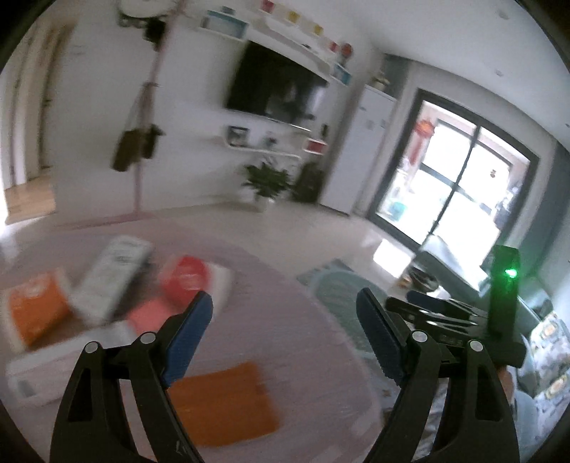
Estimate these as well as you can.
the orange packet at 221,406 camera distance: 14.7 centimeters
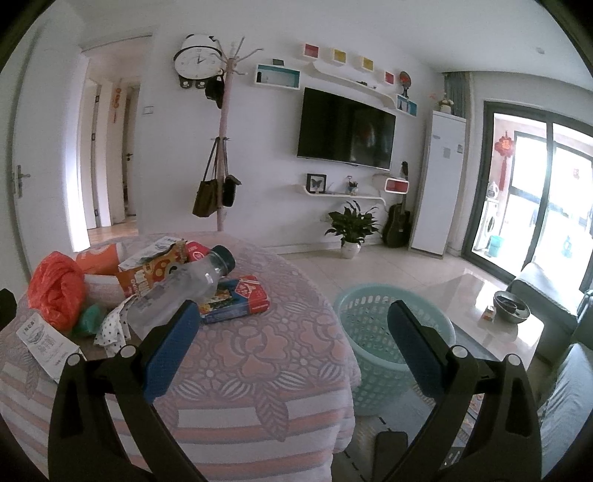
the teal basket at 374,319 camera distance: 52.1 centimeters
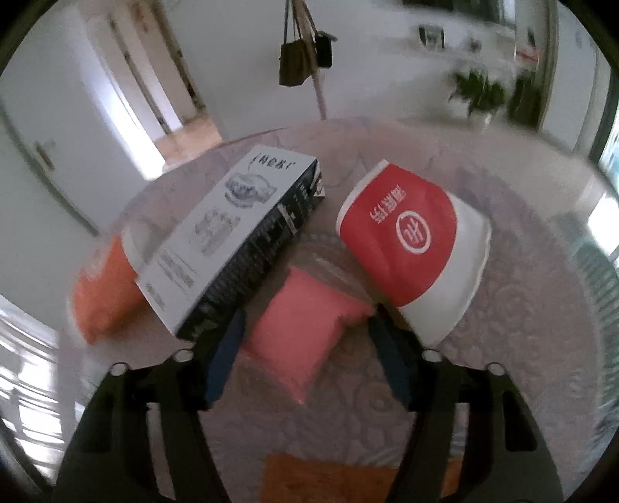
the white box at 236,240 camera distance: 12.4 centimeters
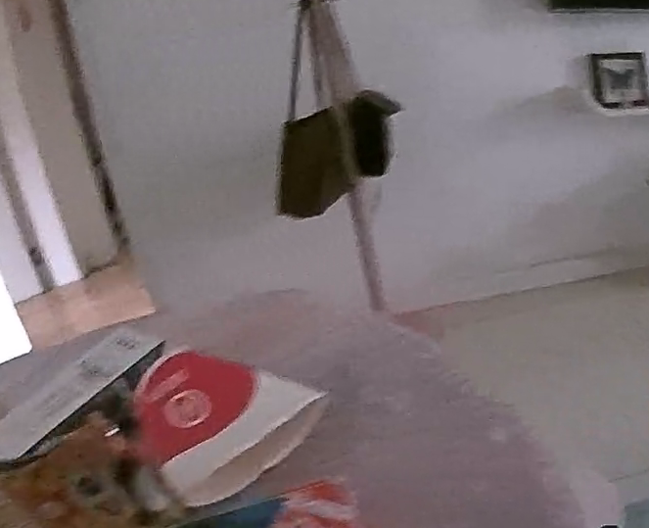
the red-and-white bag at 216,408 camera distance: 29.0 centimeters
